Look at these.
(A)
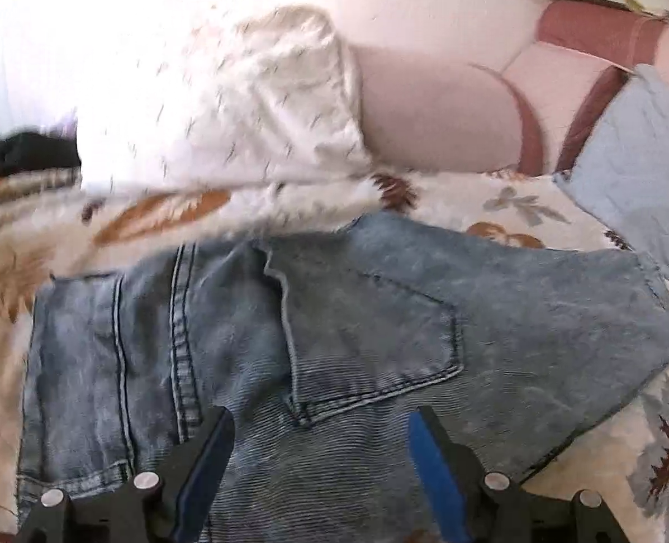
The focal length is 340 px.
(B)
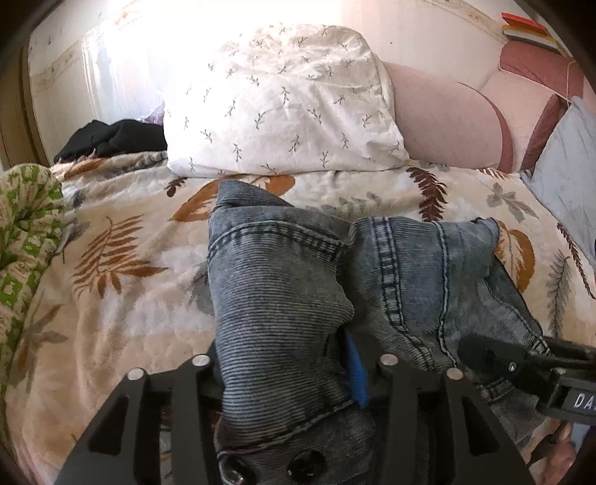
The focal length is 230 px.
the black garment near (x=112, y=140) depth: 30.0 cm
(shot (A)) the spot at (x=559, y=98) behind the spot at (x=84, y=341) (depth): 44.7 cm
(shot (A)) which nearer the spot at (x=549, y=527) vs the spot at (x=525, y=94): the spot at (x=549, y=527)
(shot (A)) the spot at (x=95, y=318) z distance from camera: 15.6 cm
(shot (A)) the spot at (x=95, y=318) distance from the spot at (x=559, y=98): 89.5 cm
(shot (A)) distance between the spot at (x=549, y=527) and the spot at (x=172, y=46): 58.9 cm
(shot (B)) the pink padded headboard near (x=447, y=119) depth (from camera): 33.3 cm
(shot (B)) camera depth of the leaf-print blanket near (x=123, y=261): 19.0 cm
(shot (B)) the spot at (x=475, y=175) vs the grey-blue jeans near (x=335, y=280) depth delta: 23.5 cm
